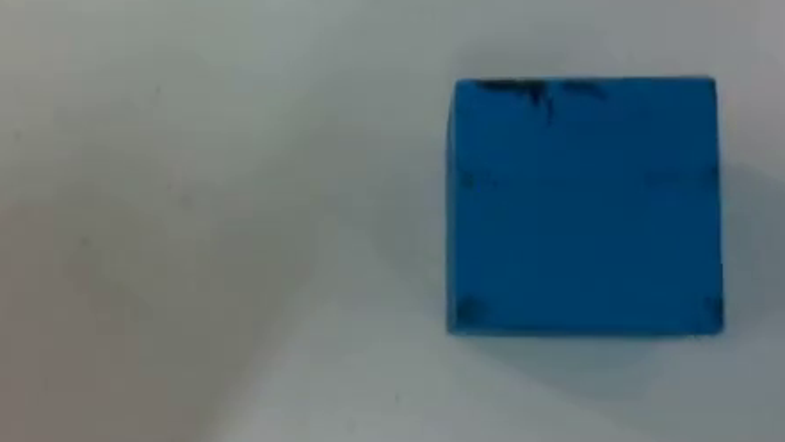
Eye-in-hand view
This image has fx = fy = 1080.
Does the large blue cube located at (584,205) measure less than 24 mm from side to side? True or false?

False

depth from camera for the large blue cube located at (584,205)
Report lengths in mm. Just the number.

208

